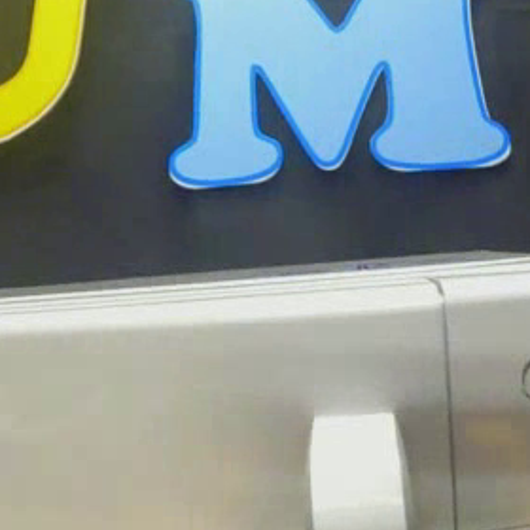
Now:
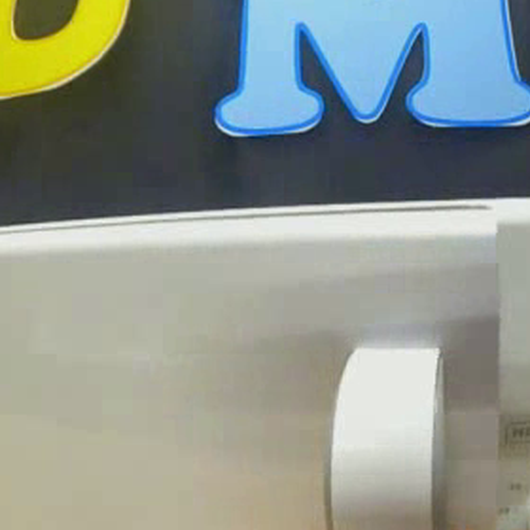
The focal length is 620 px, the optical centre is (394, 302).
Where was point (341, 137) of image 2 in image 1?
[303, 185]
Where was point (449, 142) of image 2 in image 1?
[417, 187]
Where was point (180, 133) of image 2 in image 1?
[136, 185]
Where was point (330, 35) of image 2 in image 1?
[287, 77]
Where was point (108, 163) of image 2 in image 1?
[64, 218]
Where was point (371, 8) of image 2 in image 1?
[331, 47]
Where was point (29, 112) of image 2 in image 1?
out of view
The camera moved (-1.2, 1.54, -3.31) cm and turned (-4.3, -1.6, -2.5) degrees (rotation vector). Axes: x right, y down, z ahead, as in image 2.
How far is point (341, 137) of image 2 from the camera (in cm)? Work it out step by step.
Match in image 1: (303, 185)
Lens distortion: too large to triangulate
Estimated depth ≈ 61.4 cm
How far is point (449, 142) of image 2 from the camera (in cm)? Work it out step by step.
Match in image 1: (417, 187)
Lens distortion: too large to triangulate
Estimated depth ≈ 61.8 cm
